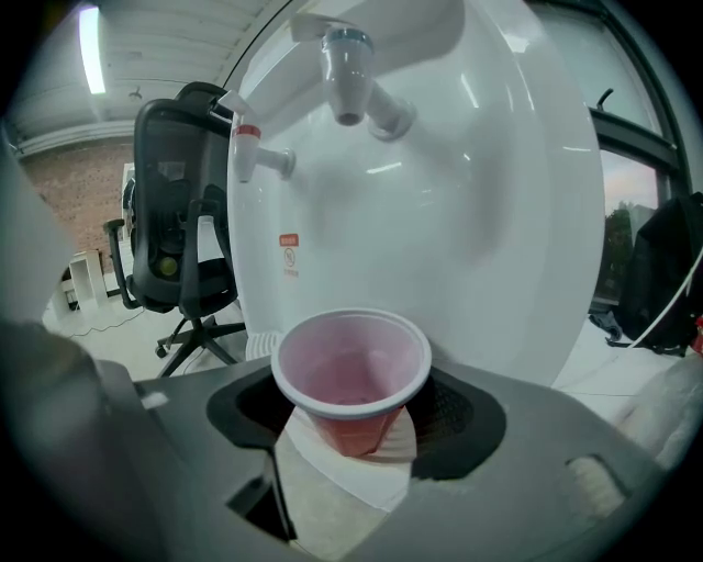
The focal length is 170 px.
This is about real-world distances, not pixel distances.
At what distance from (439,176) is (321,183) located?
8.5 cm

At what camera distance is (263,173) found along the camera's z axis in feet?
0.50

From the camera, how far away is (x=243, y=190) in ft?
0.53

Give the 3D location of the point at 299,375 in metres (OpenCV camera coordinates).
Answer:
(-0.029, 0.055, 0.082)

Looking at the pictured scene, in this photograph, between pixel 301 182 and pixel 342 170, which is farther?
pixel 301 182

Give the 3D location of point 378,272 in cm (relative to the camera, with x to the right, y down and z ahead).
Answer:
(1.8, -0.3, 11.0)

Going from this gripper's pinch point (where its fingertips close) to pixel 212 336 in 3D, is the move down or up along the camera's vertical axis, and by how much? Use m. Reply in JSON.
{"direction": "down", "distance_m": 0.240}

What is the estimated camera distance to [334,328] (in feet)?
0.31

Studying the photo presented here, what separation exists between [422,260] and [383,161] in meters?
0.07

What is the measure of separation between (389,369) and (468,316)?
0.187ft

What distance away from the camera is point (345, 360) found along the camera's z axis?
3.95 inches

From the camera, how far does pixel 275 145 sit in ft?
0.44

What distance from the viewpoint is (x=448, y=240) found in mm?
82

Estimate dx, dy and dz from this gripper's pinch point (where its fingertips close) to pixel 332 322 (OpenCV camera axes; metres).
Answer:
(-0.004, -0.026, -0.011)

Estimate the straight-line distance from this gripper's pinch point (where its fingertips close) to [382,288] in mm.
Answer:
53

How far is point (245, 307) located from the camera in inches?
7.69

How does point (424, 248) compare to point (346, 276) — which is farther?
point (346, 276)

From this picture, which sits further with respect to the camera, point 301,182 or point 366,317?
point 301,182

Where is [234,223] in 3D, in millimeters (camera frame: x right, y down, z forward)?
(-141, -64, 172)

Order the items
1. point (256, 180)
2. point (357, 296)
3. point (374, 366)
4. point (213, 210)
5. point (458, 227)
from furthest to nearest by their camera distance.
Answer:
1. point (213, 210)
2. point (256, 180)
3. point (357, 296)
4. point (374, 366)
5. point (458, 227)

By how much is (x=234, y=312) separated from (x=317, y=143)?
100.3 cm

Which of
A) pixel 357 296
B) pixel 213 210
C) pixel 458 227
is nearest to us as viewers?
pixel 458 227

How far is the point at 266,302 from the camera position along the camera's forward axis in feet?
0.63

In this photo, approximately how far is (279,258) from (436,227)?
148mm

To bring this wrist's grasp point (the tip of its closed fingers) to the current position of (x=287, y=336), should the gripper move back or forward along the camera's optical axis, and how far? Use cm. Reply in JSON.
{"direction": "back", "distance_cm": 2.8}

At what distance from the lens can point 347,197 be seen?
10.9 centimetres

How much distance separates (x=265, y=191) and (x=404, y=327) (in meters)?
0.19
